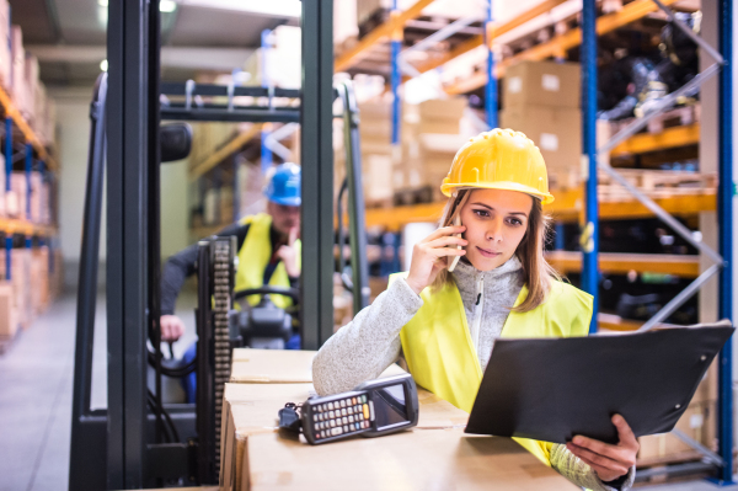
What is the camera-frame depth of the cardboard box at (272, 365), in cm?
188.5
